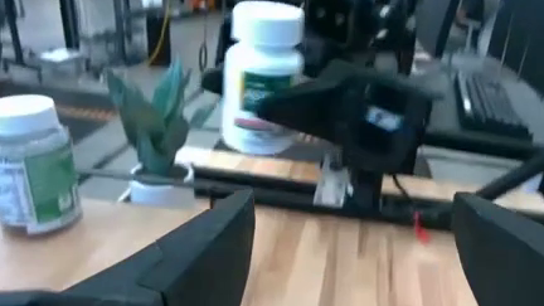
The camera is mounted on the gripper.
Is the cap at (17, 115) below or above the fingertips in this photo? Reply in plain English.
In the photo, the cap at (17, 115) is above the fingertips.
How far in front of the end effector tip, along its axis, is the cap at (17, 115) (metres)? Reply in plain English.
The cap at (17, 115): 0.205 m.
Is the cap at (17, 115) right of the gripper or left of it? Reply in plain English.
Left, that's it.
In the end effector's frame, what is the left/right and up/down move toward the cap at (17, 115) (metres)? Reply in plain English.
It's 0.247 m left and 0.036 m down.
